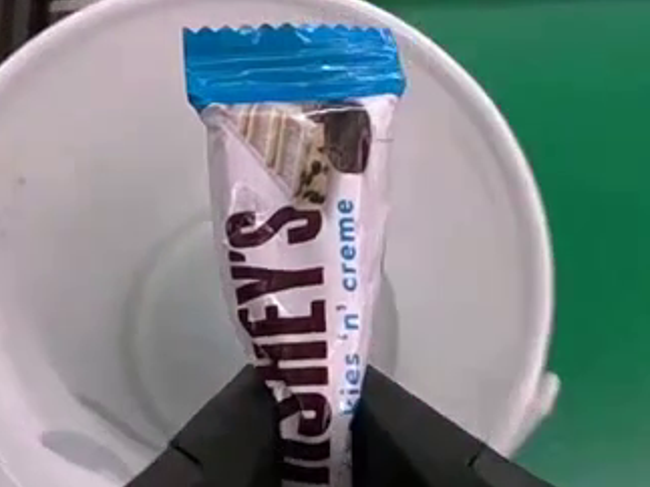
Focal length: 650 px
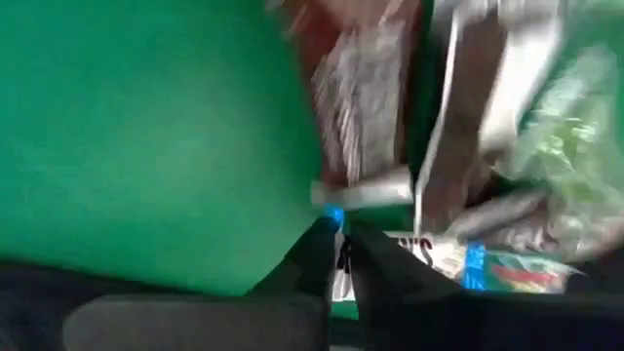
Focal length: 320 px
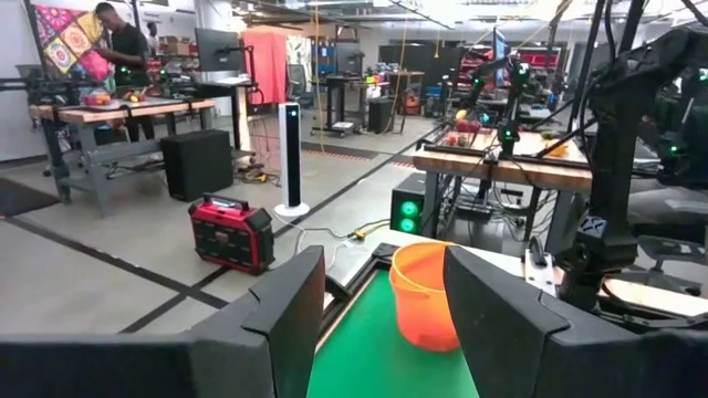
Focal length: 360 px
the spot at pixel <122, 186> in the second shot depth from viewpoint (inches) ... 4
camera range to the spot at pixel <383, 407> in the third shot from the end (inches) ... 3
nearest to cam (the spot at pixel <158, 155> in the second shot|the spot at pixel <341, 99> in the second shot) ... spot at pixel <341, 99> in the second shot
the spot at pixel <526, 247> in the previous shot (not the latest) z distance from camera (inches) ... 5
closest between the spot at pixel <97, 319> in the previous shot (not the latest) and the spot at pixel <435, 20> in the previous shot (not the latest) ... spot at pixel <97, 319> in the previous shot (not the latest)
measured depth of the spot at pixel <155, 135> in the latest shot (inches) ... 144
